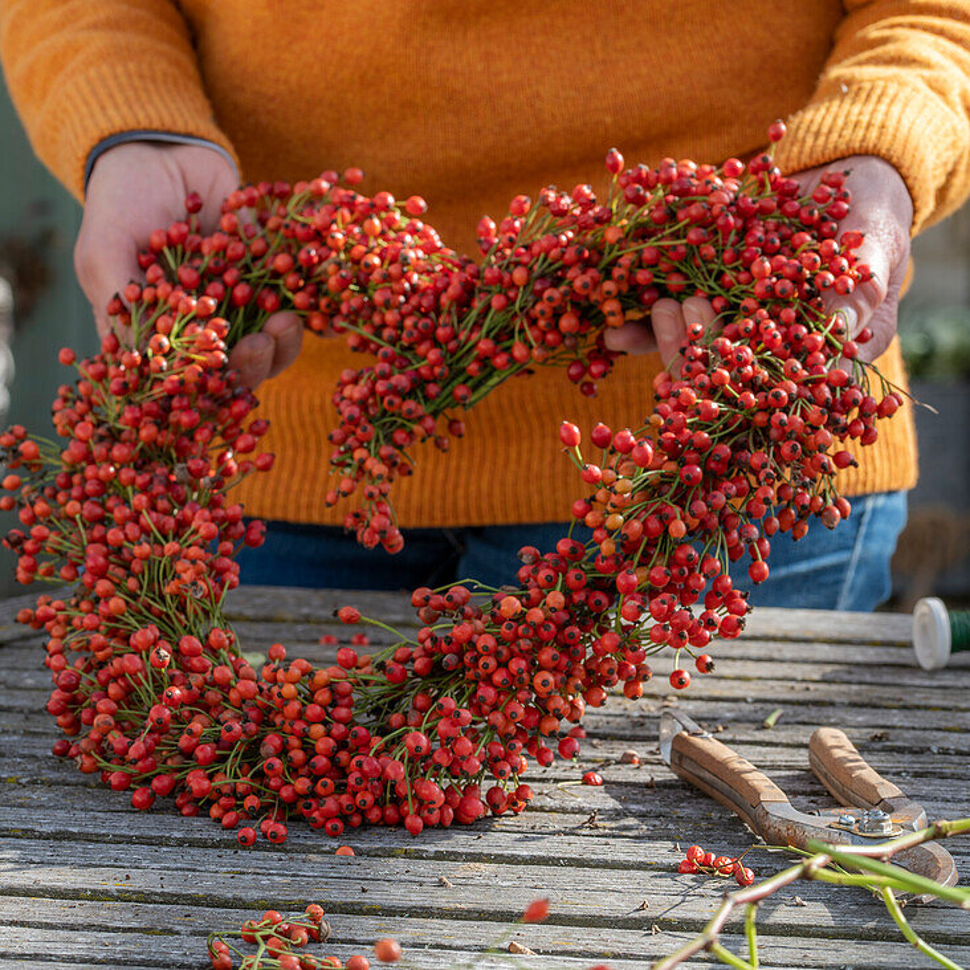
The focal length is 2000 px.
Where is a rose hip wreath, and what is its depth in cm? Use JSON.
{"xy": [415, 387], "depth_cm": 99.4}
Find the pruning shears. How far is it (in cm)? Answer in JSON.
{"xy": [794, 824], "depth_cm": 89.7}
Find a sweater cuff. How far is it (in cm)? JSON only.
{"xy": [122, 115], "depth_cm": 110.4}
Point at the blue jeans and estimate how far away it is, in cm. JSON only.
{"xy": [494, 555], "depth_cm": 122.2}
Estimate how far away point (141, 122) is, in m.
1.099
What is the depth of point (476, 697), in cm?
92.0
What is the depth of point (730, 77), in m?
1.154
